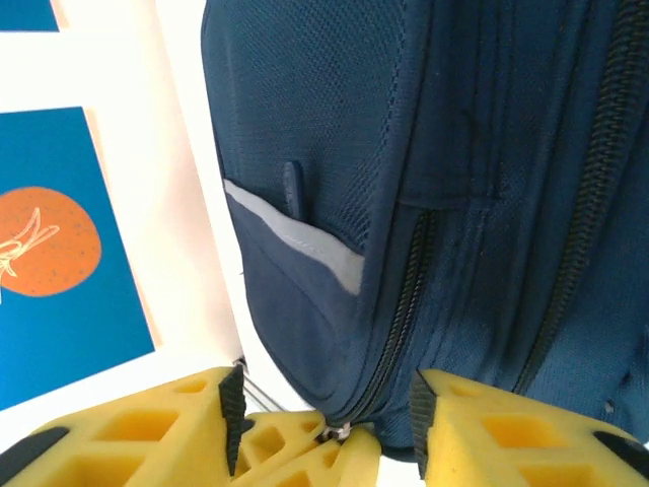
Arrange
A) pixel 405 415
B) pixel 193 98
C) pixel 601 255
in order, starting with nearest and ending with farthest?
pixel 601 255 → pixel 405 415 → pixel 193 98

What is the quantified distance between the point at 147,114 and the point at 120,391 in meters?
0.462

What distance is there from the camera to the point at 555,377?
104mm

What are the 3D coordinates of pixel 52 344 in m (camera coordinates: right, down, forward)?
(-0.413, 0.154, 0.602)

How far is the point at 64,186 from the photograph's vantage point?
60.0 cm

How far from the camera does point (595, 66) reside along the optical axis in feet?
0.252

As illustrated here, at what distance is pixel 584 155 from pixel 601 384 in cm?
6.1

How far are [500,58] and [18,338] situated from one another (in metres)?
0.716

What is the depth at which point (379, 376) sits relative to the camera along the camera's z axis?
108 mm

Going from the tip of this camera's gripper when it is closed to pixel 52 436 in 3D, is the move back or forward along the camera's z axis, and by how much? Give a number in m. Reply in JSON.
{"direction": "back", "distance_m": 0.033}

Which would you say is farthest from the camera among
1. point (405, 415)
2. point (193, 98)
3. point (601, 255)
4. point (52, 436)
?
point (193, 98)

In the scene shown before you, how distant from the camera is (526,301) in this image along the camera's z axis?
0.314ft

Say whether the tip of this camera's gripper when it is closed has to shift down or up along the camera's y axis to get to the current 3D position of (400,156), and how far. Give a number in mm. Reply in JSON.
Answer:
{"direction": "up", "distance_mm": 52}

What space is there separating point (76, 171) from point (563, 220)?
684mm

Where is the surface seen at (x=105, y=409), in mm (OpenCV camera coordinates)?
(-38, 29, 69)

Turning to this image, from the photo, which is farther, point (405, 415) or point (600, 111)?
point (405, 415)

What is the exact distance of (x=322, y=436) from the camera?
5.19 inches

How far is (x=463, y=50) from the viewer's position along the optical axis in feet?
0.262

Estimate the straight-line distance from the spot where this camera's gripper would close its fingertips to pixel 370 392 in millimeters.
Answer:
24

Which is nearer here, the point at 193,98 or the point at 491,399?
the point at 491,399

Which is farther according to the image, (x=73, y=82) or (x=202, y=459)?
(x=73, y=82)

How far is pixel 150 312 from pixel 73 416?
26.22 inches

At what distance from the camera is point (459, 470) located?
6.1 cm

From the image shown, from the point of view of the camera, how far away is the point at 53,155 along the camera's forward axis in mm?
590

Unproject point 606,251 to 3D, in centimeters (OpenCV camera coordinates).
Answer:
(6.4, 0.2, 8.9)

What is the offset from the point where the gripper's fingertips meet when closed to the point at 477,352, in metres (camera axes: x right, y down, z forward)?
(0.039, -0.005, 0.009)

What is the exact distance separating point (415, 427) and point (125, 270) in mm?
661
